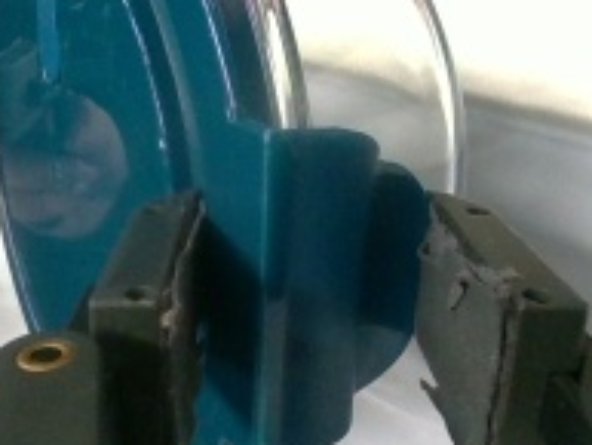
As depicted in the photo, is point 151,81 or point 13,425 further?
point 151,81

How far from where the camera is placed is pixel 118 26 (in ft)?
0.37

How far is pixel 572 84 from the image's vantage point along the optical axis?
21.8 centimetres

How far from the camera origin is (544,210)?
215 millimetres

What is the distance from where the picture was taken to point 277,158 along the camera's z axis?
0.08 metres

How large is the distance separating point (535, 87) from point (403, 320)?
147 millimetres

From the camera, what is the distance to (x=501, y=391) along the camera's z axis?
77mm

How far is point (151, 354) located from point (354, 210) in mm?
35

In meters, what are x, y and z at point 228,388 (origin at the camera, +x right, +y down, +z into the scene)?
(-0.010, 0.023, 0.093)

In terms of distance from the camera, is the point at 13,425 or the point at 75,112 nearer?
the point at 13,425

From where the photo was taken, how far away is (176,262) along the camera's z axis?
7.7cm

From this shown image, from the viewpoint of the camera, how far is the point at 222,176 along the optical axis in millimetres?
90

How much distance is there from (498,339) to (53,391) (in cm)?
4.7

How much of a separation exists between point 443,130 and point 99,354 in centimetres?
14.3

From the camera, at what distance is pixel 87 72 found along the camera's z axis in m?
0.13

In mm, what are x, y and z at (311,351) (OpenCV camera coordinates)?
(2, 17, 91)
